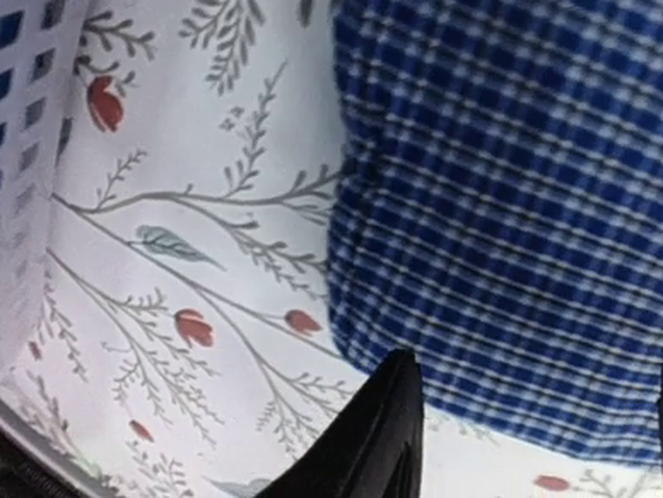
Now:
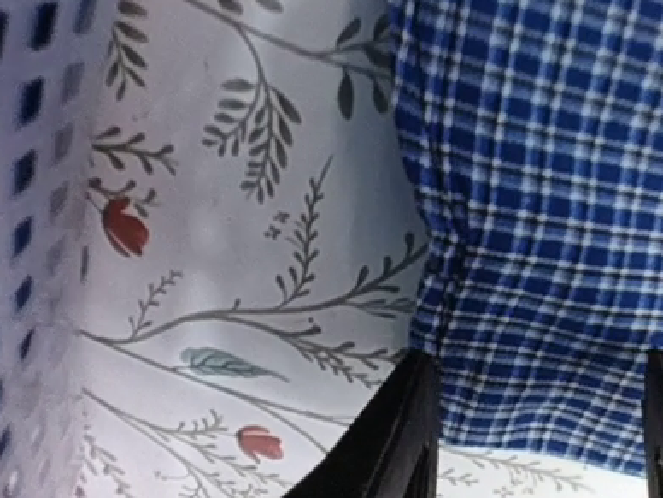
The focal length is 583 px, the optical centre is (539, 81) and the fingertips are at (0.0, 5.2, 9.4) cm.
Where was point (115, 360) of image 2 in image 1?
[80, 227]
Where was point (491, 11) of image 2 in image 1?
out of view
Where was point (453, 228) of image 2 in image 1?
[371, 135]
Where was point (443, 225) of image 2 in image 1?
[361, 130]
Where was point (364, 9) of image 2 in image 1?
out of view
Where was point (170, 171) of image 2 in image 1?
[148, 57]
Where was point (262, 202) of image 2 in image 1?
[221, 95]
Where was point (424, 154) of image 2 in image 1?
[354, 66]
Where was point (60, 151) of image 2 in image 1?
[49, 20]
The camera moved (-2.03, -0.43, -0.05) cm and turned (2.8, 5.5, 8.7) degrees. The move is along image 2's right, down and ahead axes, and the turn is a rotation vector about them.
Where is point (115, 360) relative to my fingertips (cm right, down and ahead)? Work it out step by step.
In image 1: (80, 227)
Lens distortion: too large to triangulate
Depth by eye ≈ 9.9 cm
Right of the camera ≈ -9.8 cm
Down from the camera ≈ 6.4 cm
From the fingertips = (right, down, depth) - fingertips = (-9.8, 6.4, 9.9) - (0.0, 5.2, 9.4) = (-9.8, 1.2, 0.5) cm
Between the fingers? no
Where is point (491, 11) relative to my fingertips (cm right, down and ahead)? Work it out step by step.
In image 1: out of view, so can't triangulate
Depth by eye ≈ 9.4 cm
Right of the camera = (x - centre x) · depth / focal length = (491 - 539) · 9.4 / 583 = -0.8 cm
Down from the camera = (y - centre y) · depth / focal length = (11 - 81) · 9.4 / 583 = -1.1 cm
From the fingertips = (right, down, depth) - fingertips = (-0.8, -1.1, 9.4) - (0.0, 5.2, 9.4) = (-0.8, -6.3, 0.0) cm
Between the fingers? no
